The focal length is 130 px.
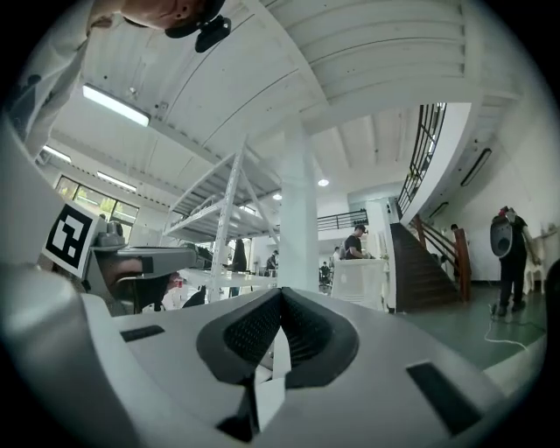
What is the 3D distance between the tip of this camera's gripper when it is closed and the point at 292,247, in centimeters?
77.8

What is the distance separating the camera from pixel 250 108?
1.30 m

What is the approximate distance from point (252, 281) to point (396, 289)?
2.50 metres

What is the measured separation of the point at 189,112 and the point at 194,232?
1.58 m

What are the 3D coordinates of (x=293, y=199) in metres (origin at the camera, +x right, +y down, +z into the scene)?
(0.091, -0.177, 0.985)

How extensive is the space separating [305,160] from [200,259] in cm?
134.1

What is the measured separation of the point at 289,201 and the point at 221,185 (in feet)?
2.28

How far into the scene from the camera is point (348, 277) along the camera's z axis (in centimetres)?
96.8

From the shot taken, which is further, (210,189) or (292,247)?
(210,189)

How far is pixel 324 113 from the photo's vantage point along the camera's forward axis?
114.3 centimetres

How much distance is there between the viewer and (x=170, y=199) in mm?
3335

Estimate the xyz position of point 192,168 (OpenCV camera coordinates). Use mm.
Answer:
(-1776, -1085, 2251)

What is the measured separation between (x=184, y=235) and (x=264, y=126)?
178.5cm

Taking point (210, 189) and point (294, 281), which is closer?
point (294, 281)

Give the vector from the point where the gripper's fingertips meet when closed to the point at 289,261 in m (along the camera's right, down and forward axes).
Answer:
(0.058, 0.206, 0.752)

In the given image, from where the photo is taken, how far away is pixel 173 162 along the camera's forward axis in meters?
2.03

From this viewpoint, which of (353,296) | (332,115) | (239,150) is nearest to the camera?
(239,150)

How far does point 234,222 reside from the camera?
1025mm

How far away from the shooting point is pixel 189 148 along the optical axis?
5.211 ft

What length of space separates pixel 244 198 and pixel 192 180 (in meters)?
2.05

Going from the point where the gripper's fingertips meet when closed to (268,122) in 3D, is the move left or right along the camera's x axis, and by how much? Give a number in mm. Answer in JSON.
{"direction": "left", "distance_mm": 167}

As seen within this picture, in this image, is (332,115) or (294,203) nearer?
(294,203)

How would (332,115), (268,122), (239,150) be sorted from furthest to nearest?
(268,122), (332,115), (239,150)

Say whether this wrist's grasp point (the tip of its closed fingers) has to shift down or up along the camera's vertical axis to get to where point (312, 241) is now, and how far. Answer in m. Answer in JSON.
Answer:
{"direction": "down", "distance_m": 0.079}

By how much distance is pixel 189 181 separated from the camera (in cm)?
262.5

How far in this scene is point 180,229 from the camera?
1.24 meters

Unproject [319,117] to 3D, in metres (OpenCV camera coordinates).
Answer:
(0.420, -1.153, 1.197)
